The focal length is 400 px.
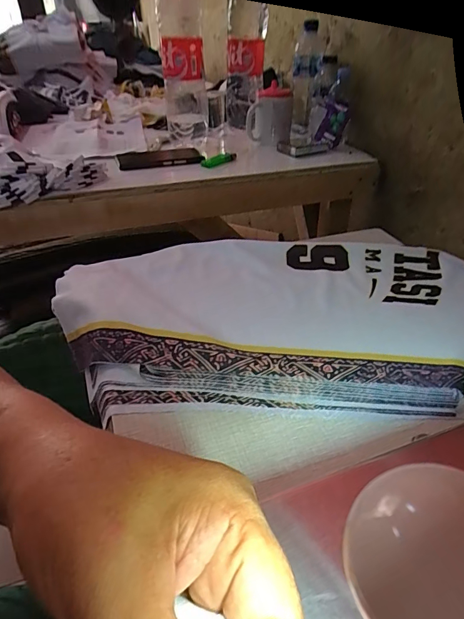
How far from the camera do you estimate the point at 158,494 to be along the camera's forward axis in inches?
5.28

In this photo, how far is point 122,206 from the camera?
67.3 centimetres

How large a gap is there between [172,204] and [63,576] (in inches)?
25.14

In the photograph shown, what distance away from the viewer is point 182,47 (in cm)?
73.3

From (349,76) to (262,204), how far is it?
1.086 ft

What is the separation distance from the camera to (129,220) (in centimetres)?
68.0

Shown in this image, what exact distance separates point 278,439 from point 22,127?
1094mm

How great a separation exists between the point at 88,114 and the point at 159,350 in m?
0.891

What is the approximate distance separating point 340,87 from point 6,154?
66.1 cm

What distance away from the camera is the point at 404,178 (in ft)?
2.502

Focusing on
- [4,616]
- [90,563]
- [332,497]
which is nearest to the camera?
[90,563]

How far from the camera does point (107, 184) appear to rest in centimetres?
69.1

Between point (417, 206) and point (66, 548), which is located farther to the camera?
point (417, 206)

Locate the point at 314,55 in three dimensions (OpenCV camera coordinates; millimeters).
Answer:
(185, -569, 901)

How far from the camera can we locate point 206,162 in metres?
0.762

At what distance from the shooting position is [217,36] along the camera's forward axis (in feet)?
4.957

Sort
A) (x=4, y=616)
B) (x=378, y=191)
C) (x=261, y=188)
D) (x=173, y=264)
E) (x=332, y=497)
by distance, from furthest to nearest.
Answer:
(x=378, y=191), (x=261, y=188), (x=173, y=264), (x=4, y=616), (x=332, y=497)

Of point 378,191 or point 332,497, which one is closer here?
point 332,497

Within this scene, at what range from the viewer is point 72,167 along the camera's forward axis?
640mm

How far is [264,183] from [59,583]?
0.705 m

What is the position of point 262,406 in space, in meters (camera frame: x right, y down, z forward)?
(0.029, 0.090, 0.372)

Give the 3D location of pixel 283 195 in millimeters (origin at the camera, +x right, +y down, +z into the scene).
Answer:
(99, -220, 772)

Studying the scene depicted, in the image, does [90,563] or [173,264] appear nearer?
[90,563]
